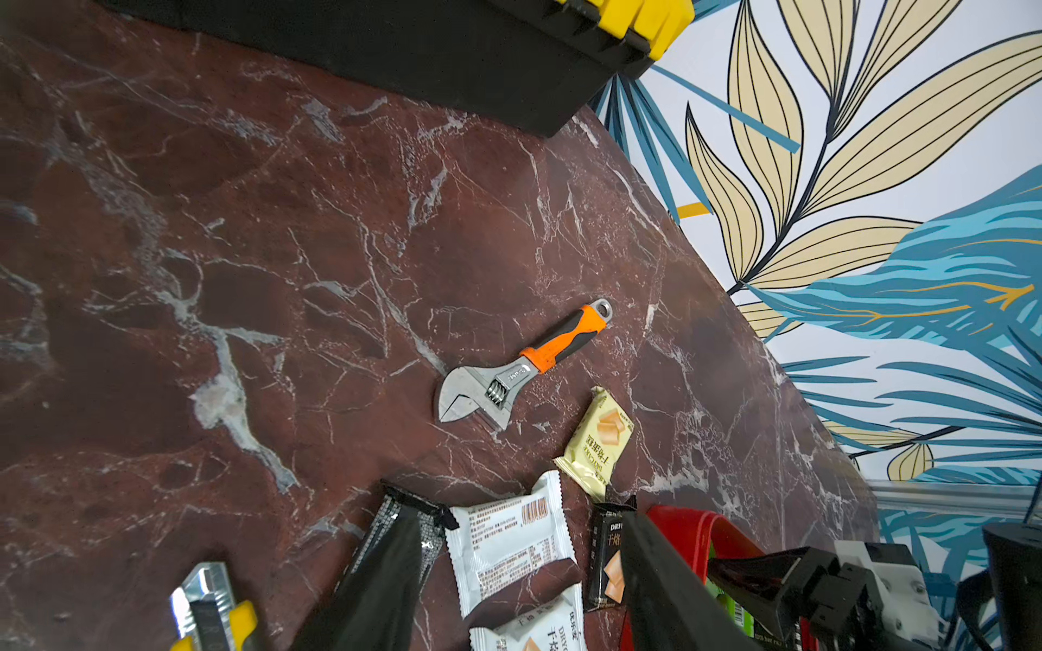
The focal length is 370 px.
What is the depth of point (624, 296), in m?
0.396
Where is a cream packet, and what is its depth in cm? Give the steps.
Location: (598, 441)
Endpoints: (578, 482), (619, 407)
Size in pixels = √((619 − 578)² + (482 − 407)²) = 85 px
Real size ≈ 7.2 cm
Depth = focal length × real size ÷ size in pixels = 370 × 7.2 ÷ 85 = 31.3 cm
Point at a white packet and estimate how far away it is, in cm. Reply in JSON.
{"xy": [512, 536], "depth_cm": 24.0}
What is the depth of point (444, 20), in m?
0.235
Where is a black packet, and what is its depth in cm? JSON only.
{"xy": [605, 541], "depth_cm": 28.0}
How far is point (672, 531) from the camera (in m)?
0.306
